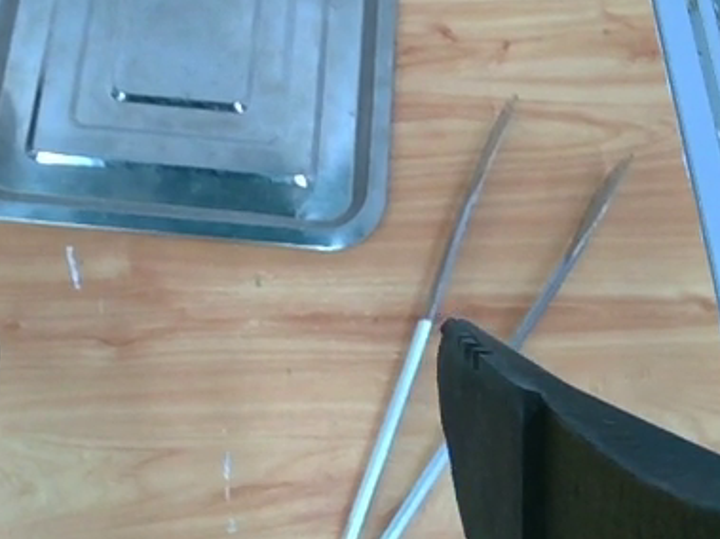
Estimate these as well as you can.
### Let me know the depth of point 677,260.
20.2 inches.

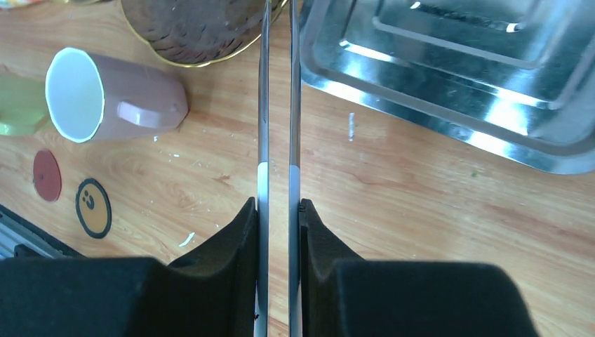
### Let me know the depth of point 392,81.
10.1 inches.

